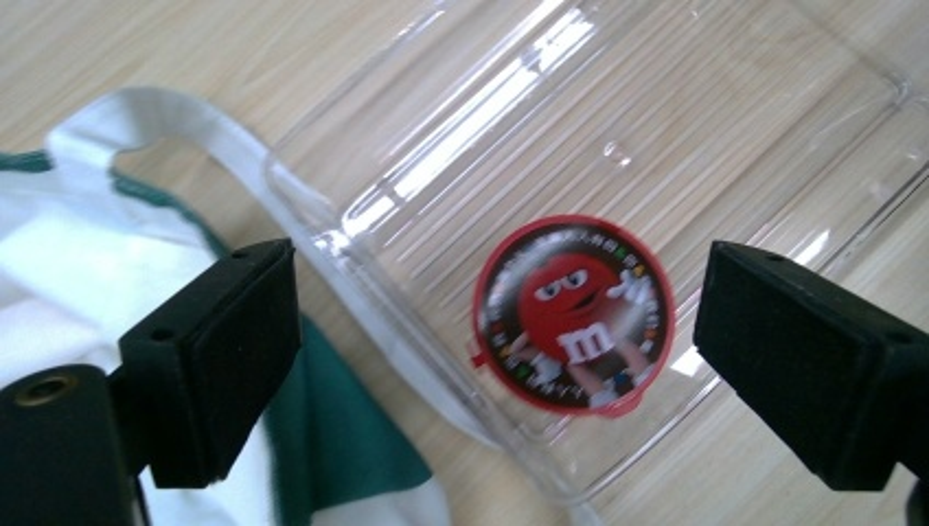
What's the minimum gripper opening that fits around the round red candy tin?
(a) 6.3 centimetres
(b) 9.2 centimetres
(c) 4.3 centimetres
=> (a) 6.3 centimetres
